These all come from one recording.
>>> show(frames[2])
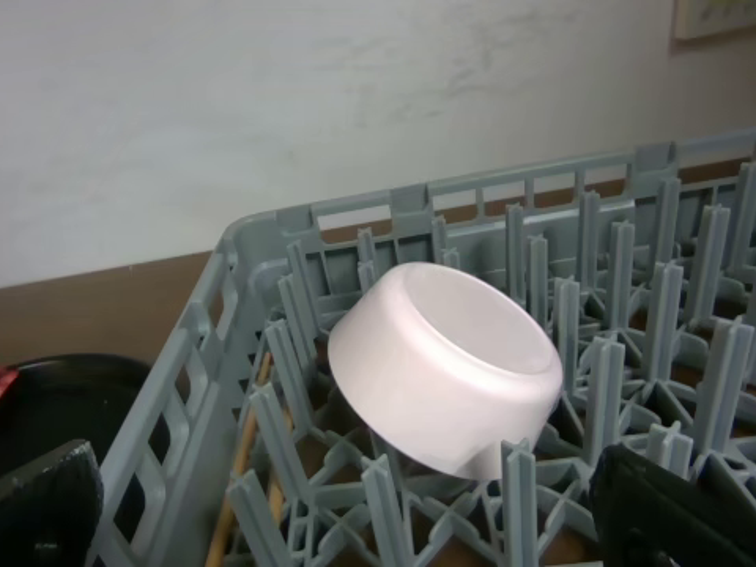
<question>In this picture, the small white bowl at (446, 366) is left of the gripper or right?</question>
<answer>right</answer>
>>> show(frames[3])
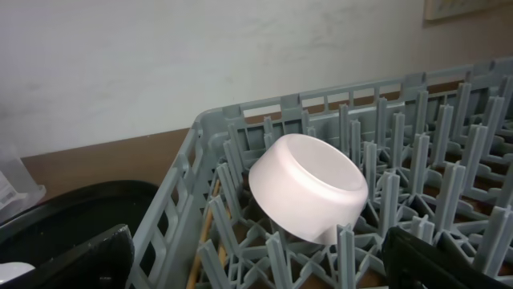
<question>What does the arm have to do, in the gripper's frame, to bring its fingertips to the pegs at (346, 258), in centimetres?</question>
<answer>right 6.8 centimetres, down 8.5 centimetres, forward 6.7 centimetres</answer>
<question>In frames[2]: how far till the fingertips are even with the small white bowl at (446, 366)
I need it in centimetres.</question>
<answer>~10.8 centimetres</answer>
